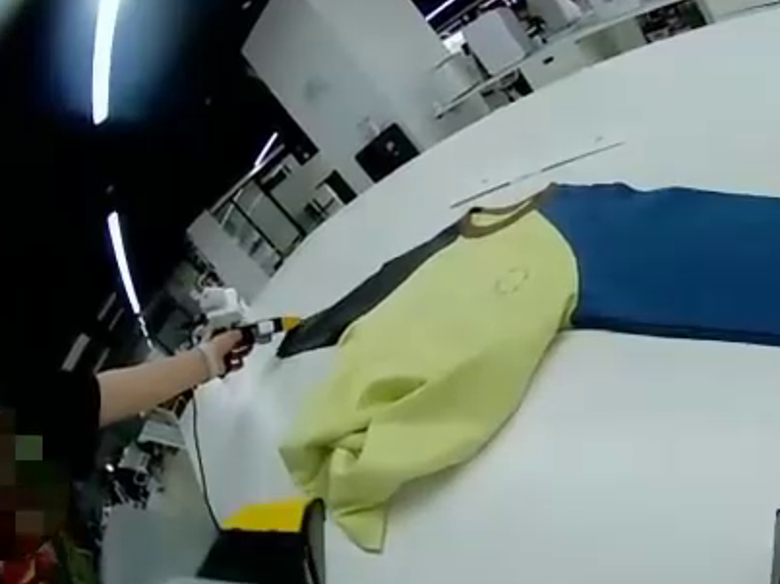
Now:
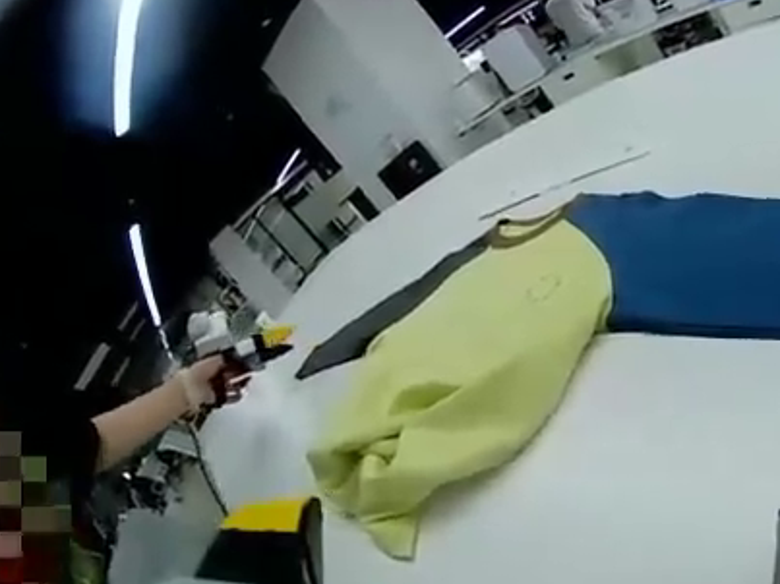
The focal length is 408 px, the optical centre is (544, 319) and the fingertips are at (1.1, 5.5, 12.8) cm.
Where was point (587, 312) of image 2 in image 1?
[553, 307]
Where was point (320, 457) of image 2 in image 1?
[292, 451]
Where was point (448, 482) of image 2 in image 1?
[415, 477]
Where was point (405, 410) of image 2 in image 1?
[373, 404]
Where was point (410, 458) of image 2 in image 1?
[377, 453]
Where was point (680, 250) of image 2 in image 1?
[649, 245]
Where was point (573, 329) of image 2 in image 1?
[539, 325]
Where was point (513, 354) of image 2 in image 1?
[480, 349]
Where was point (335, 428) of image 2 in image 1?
[307, 421]
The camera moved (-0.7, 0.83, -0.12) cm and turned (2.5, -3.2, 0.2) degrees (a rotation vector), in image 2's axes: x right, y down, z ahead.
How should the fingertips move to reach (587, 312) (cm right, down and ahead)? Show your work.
Match in image 1: (553, 307)
Lens distortion: small
With the camera's turn undone = (553, 307) rotated by (-2.5, 3.2, -0.2) degrees = (576, 325)
Disparity in y = 325 - 312 = 13 px
Pixels from centre = 325 - 319 = 6 px
Depth = (focal length × move down - pixels from centre × move ahead) / disparity = (408 × 0.83 - 6 × (-0.12)) / 13 = (338.64 - (-0.72)) / 13 = 339.36 / 13 = 26.1 cm
Right of the camera = (x - centre x) × depth / focal length = (587 - 544) × 26.1 / 408 = 2.8 cm
Down from the camera = (y - centre y) × depth / focal length = (312 - 319) × 26.1 / 408 = -0.4 cm
From the fingertips = (right, down, depth) - fingertips = (2.8, -0.4, 26.1) - (1.1, 5.5, 12.8) = (1.7, -5.9, 13.3) cm
If I closed now, would that point be between the fingertips? no
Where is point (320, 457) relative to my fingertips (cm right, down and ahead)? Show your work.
Match in image 1: (292, 451)
Lens distortion: too large to triangulate
Estimated depth ≈ 27.5 cm
Right of the camera ≈ -17.8 cm
Down from the camera ≈ 11.0 cm
From the fingertips = (right, down, depth) - fingertips = (-17.8, 11.0, 27.5) - (1.1, 5.5, 12.8) = (-18.9, 5.5, 14.7) cm
If I closed now, would that point be between the fingertips? no
